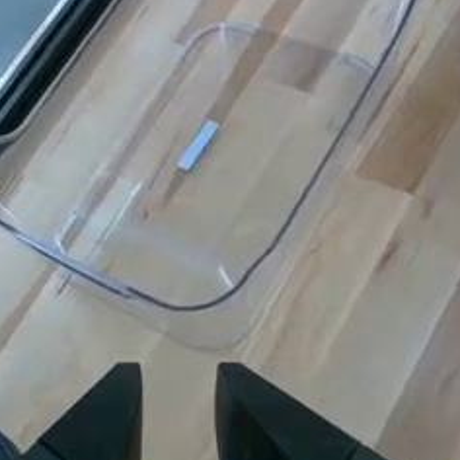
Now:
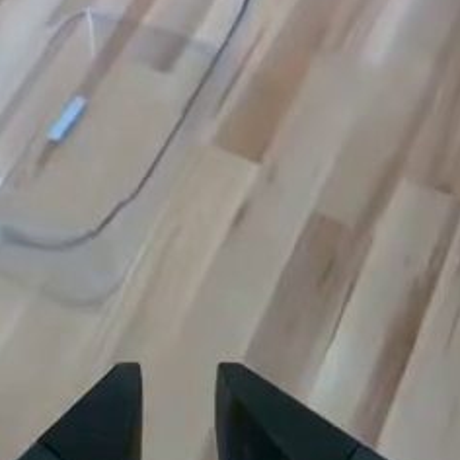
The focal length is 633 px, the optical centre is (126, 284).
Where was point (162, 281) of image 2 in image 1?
[298, 328]
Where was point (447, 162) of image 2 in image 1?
out of view
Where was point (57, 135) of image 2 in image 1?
[187, 164]
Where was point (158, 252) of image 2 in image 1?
[294, 295]
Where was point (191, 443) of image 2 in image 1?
out of view
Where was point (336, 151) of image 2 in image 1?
out of view
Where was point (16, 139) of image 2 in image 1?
[143, 168]
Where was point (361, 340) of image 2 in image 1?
out of view
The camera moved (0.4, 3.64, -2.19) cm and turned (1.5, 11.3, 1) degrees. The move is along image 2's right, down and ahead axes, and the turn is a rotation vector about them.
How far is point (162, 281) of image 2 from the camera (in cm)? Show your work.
In image 1: (298, 328)
Lens distortion: small
Without the rotation = (298, 328) rotated by (-1.5, -11.3, -1) degrees = (170, 341)
Disparity in y = 341 - 281 = 60 px
Pixels from centre = 341 - 284 = 57 px
Depth = (focal length * move down - pixels from centre * move ahead) / disparity = (633 * 3.64 - 57 * (-2.19)) / 60 = (2304.12 - (-124.83)) / 60 = 2428.95 / 60 = 40.5 cm
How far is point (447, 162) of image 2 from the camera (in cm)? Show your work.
In image 1: out of view, so can't triangulate
Estimated depth ~ 42.6 cm
